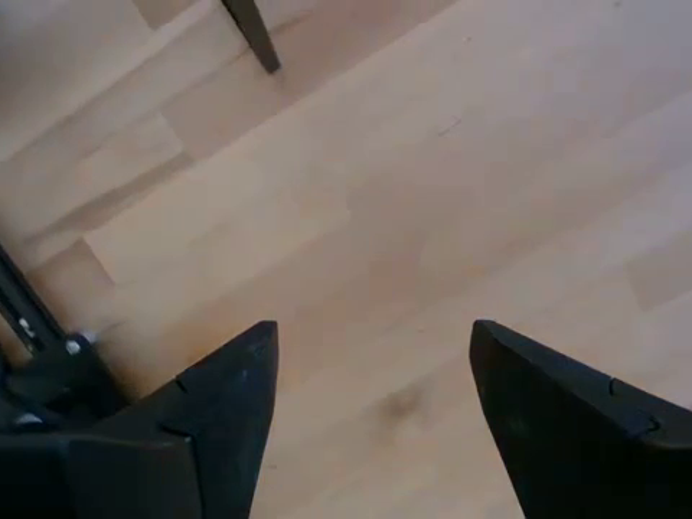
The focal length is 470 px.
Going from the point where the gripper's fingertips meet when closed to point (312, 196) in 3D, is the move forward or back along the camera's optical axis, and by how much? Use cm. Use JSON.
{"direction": "forward", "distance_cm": 25.1}

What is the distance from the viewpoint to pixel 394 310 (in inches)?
14.91

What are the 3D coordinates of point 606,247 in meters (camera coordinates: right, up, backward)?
(0.206, 0.010, -0.378)

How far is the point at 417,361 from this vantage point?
387mm

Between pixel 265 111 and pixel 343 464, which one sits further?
pixel 343 464

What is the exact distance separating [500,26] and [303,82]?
150 mm

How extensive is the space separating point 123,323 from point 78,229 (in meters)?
0.08

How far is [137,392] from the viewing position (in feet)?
1.25

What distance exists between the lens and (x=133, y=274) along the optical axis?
36.4 centimetres

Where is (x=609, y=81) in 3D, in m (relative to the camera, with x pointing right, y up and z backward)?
(0.196, 0.133, -0.356)

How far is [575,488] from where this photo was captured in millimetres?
68

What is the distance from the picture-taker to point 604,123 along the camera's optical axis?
0.36 meters

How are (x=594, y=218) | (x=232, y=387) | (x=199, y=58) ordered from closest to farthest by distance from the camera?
(x=232, y=387)
(x=199, y=58)
(x=594, y=218)

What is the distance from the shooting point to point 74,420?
33.2cm

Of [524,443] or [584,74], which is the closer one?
[524,443]

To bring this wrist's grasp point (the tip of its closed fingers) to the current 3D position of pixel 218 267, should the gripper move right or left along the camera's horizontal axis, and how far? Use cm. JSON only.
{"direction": "left", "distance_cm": 10.7}

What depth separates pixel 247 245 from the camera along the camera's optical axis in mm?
364

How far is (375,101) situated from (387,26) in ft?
0.17

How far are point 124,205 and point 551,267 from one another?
33.9cm

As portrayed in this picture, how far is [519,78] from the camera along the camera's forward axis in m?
0.35

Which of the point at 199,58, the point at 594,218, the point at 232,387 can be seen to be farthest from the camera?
the point at 594,218

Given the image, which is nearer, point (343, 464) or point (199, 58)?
point (199, 58)

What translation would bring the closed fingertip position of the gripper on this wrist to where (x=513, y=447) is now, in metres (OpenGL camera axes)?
(0.027, -0.017, 0.018)

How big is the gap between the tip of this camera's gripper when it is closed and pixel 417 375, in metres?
0.29

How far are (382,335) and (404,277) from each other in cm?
5.1

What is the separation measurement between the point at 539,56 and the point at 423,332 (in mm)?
226

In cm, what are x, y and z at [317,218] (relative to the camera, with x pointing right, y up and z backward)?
(-2.2, 3.2, -36.3)
